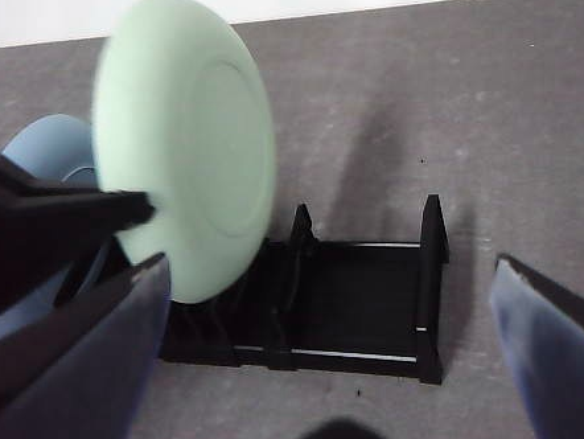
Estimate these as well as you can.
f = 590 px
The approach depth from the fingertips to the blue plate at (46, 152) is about 310 mm.
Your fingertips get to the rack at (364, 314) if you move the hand 27 mm right, 231 mm down and 297 mm forward.
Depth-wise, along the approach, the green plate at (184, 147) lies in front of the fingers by 216 mm.
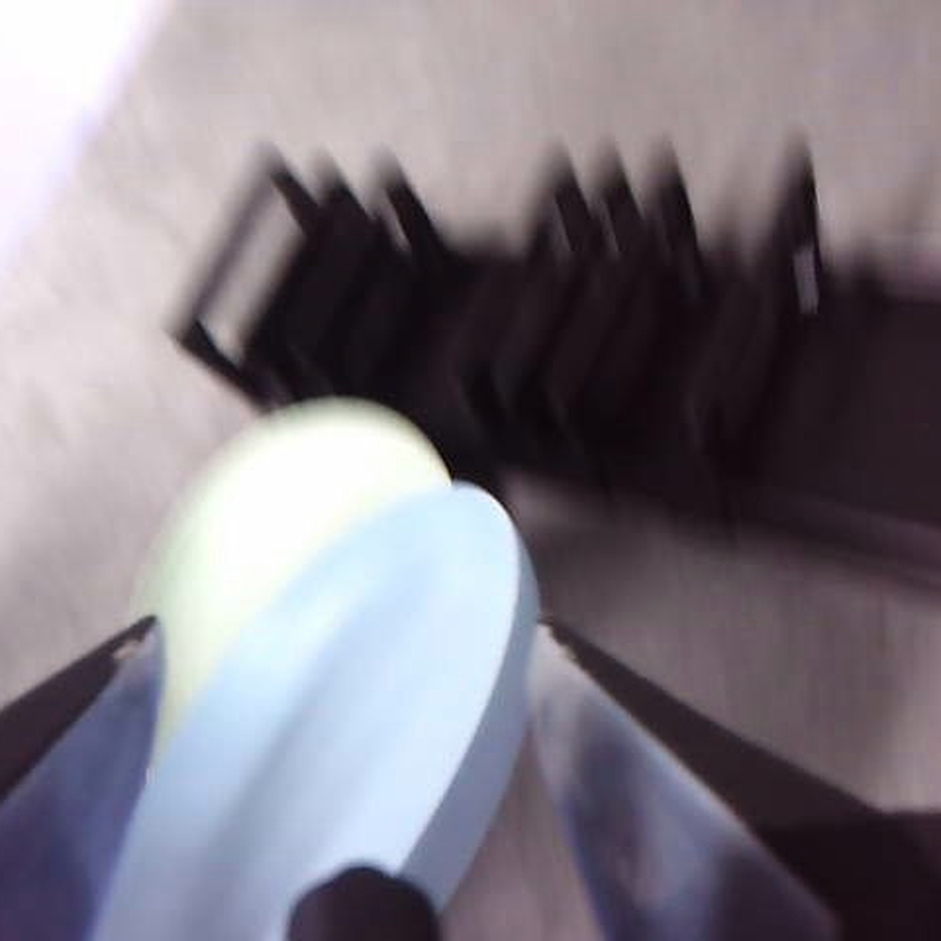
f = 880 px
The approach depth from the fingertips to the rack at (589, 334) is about 206 mm.
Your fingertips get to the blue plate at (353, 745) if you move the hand 2 mm right, 134 mm down and 142 mm forward.
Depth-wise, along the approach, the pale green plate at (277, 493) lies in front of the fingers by 305 mm.
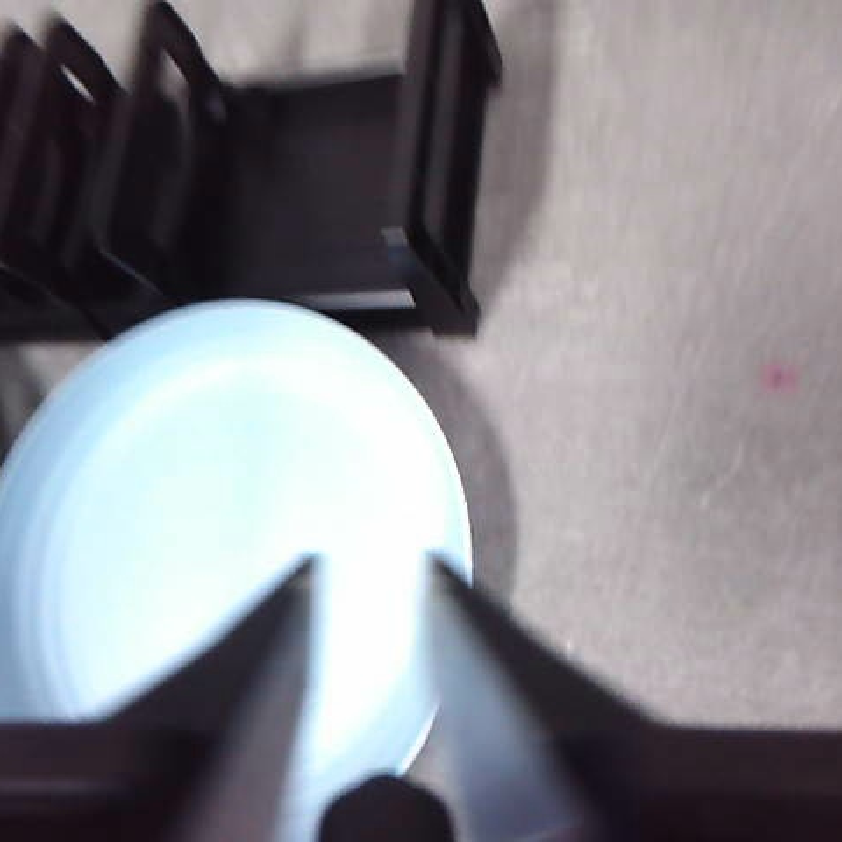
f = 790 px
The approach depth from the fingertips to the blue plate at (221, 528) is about 153 mm.
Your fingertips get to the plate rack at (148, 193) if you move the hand 84 mm left, 43 mm up and 194 mm forward.
